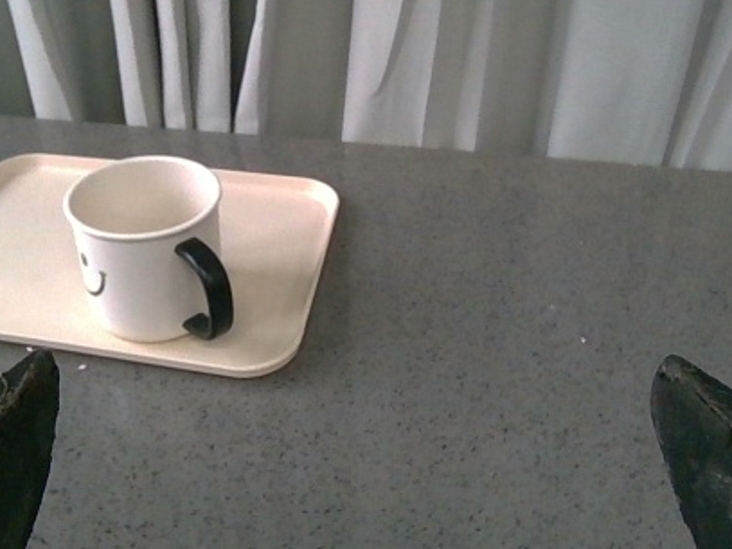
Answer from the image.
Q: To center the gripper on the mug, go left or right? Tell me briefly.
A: Relative to the end effector, the mug falls on the left.
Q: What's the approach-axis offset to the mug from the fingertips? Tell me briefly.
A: Depth-wise, along the approach, the mug lies in front of the fingers by 26.2 cm.
